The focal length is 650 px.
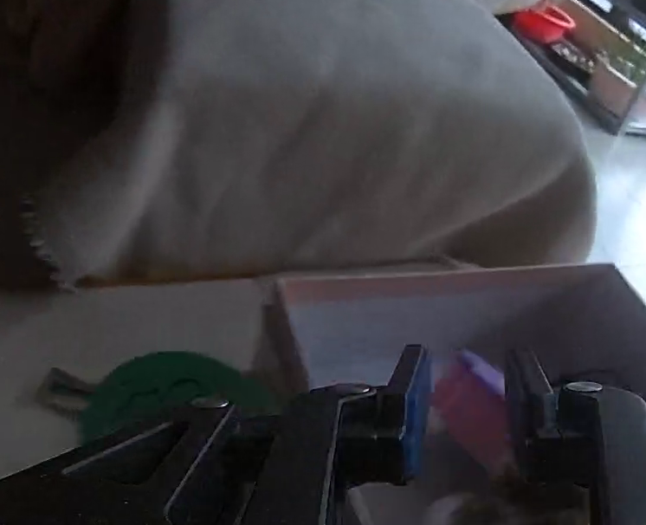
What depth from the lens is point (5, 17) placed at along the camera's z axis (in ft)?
2.061

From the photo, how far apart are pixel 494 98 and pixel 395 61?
6.1 cm

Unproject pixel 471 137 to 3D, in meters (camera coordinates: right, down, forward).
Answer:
(0.078, -0.066, 0.332)

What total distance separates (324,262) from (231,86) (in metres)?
0.119

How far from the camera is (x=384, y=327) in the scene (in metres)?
0.312

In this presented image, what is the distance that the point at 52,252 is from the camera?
0.279m

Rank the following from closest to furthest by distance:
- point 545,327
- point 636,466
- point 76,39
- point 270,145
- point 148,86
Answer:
point 636,466
point 148,86
point 270,145
point 545,327
point 76,39

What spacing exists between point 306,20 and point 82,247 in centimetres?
16.1

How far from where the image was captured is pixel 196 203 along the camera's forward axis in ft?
1.036

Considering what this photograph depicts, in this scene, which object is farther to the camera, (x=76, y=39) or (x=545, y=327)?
(x=76, y=39)

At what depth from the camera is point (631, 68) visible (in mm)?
2019

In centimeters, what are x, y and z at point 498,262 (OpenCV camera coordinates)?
(10.7, 0.1, 38.7)

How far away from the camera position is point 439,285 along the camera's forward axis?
30.3cm

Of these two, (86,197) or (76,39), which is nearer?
(86,197)

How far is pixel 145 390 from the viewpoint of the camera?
0.669 feet

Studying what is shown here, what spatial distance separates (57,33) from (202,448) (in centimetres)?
53.1

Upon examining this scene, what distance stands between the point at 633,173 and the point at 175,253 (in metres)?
1.827

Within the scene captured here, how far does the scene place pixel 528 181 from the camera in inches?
13.97

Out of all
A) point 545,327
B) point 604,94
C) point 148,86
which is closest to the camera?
point 148,86

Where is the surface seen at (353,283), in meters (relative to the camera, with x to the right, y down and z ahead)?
(0.013, 0.009, 0.283)

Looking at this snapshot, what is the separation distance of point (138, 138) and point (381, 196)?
13.2 cm

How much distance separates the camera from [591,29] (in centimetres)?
229.6

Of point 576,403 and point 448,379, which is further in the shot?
point 448,379
